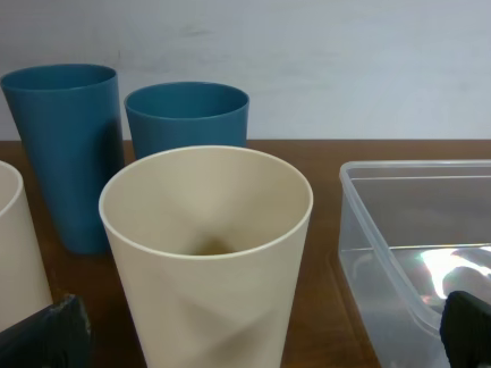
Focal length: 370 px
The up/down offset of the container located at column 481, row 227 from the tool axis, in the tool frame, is 0.141 m down.
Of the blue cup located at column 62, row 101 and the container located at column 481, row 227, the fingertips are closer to the blue cup.
